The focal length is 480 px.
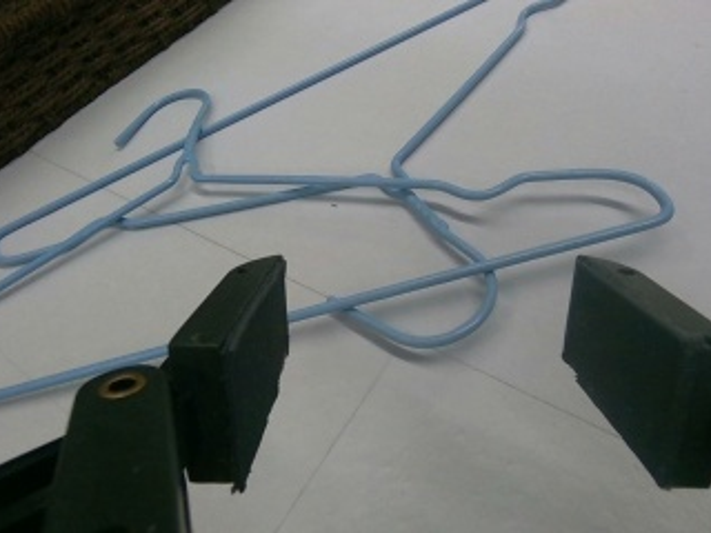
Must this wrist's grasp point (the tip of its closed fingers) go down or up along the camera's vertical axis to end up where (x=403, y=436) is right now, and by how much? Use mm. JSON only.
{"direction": "down", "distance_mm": 49}

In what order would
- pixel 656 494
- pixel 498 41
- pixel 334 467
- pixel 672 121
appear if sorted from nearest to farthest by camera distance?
pixel 656 494 → pixel 334 467 → pixel 672 121 → pixel 498 41

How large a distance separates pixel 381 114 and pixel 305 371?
0.150 metres

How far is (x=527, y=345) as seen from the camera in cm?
16.5

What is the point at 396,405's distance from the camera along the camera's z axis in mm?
165

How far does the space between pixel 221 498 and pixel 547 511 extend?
10.3 cm

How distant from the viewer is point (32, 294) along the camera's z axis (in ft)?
0.793

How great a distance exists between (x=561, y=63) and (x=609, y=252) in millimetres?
128

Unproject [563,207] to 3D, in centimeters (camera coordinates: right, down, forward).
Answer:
(8.7, -2.5, 19.6)

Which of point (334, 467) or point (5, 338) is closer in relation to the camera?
point (334, 467)

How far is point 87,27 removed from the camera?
12.75 inches

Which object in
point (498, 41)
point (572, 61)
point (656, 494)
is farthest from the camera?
point (498, 41)

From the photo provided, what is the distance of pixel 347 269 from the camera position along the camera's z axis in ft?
0.671

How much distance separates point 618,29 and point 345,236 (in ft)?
0.640

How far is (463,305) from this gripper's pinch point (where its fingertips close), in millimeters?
75

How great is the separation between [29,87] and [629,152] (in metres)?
0.347

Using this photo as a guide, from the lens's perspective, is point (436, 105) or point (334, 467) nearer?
point (334, 467)

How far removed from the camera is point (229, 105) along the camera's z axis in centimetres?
30.2

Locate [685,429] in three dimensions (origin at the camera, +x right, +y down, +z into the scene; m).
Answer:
(0.049, 0.024, 0.068)

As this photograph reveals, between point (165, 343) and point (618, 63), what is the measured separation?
0.845ft

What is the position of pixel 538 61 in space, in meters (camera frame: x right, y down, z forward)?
(0.100, -0.112, 0.257)

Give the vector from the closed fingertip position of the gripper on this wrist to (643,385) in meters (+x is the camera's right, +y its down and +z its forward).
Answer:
(0.031, 0.013, -0.036)

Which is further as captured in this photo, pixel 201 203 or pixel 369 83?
pixel 369 83

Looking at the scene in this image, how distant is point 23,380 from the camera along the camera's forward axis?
212 mm

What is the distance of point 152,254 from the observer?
0.239 metres

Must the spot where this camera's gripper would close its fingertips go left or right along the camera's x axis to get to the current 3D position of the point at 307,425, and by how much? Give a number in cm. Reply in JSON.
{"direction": "left", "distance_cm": 3.2}

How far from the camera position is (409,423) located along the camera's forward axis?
0.525ft
